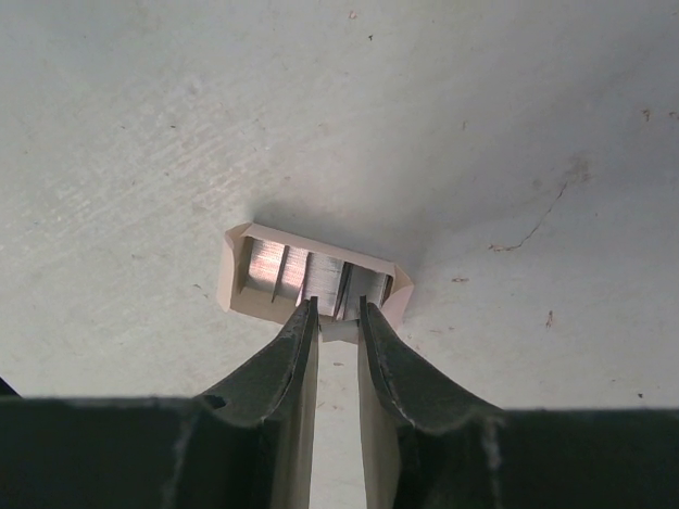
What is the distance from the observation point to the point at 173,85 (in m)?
0.149

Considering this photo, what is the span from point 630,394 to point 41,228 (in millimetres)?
241

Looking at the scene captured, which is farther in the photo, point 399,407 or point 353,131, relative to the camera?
point 353,131

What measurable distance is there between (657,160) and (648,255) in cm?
3.3

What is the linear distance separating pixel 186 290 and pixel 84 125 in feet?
0.228

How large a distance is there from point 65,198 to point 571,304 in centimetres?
19.0

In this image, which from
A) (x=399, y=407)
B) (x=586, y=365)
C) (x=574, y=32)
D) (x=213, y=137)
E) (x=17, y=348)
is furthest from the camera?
(x=17, y=348)

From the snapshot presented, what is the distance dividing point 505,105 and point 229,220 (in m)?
0.099

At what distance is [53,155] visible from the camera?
0.166 meters

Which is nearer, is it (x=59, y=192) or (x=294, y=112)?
(x=294, y=112)

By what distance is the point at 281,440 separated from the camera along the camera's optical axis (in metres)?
0.051

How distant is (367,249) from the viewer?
16.8 centimetres

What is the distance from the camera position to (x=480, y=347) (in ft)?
0.597

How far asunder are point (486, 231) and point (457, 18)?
67 mm

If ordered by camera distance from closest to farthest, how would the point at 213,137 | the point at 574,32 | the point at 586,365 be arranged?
the point at 574,32, the point at 213,137, the point at 586,365

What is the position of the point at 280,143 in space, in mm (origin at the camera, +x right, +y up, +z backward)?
(-19, 36, -153)

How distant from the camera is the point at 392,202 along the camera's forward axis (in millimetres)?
158

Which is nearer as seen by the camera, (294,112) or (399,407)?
(399,407)

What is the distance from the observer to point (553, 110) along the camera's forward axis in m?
0.138

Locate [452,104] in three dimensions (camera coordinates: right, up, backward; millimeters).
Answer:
(34, 45, -141)

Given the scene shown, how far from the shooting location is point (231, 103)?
0.489 ft

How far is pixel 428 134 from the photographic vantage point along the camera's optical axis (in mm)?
146

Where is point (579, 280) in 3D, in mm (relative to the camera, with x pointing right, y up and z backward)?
(84, -9, -163)
